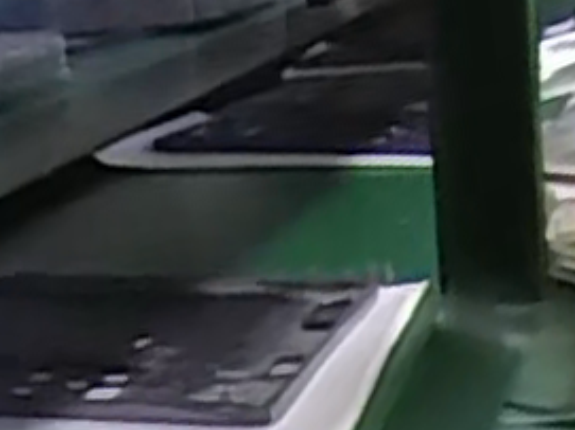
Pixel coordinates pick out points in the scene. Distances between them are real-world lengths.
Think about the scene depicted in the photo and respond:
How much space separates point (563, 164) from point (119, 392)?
223 millimetres

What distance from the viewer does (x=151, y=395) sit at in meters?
0.56

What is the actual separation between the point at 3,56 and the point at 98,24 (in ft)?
1.45

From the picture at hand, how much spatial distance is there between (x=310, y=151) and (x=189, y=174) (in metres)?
0.09

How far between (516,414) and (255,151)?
548 millimetres

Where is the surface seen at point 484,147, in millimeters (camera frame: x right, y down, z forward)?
(94, -32, 683)

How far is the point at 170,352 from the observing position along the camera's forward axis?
0.61 metres

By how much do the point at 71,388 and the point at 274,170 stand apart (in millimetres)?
429

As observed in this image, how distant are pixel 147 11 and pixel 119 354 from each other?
128.7 centimetres

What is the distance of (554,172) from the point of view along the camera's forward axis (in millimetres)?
640

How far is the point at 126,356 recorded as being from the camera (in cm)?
60.9

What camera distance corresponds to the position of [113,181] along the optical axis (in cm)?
97.5

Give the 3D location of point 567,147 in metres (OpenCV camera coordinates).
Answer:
(0.124, -0.030, 0.637)

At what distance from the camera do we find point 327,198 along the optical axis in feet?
3.02

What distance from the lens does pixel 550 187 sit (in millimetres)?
643

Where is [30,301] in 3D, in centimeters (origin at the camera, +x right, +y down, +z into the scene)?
(-12.2, 4.2, 68.4)

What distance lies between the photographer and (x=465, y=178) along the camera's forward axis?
2.194 ft

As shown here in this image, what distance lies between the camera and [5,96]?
4.409 ft
